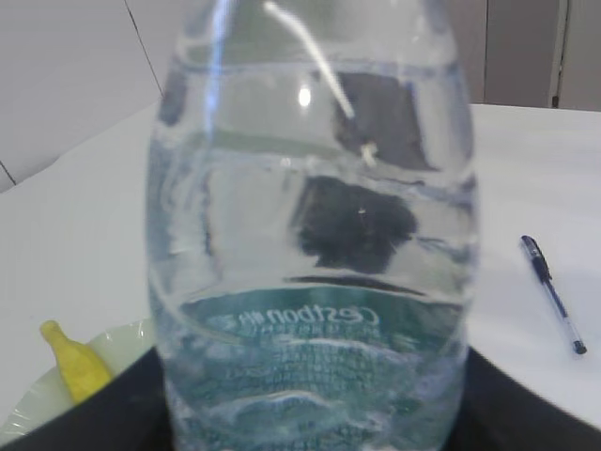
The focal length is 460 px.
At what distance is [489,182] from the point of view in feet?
1.989

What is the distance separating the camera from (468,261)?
0.497m

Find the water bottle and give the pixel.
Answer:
[315,235]

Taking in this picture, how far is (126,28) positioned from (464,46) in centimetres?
126.0

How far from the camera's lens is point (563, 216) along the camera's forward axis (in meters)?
0.528

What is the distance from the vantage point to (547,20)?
156.4 cm

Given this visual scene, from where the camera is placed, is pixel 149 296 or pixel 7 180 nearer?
pixel 149 296

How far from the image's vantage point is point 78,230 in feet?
2.366

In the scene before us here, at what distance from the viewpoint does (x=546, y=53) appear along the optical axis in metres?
1.635

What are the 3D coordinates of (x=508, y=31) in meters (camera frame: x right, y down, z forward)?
(0.737, -0.637, 1.661)

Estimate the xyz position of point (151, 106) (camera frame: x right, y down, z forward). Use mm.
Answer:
(-361, -250, 1118)

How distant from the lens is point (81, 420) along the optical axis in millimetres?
69

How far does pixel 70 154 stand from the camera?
984mm

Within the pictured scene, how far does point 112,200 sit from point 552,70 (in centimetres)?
157.4

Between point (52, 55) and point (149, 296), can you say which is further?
point (52, 55)

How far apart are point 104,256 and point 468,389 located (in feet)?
2.134

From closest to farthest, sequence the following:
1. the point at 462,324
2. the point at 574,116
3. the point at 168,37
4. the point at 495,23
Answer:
the point at 462,324 < the point at 574,116 < the point at 168,37 < the point at 495,23

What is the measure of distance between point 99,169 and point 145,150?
0.092 m
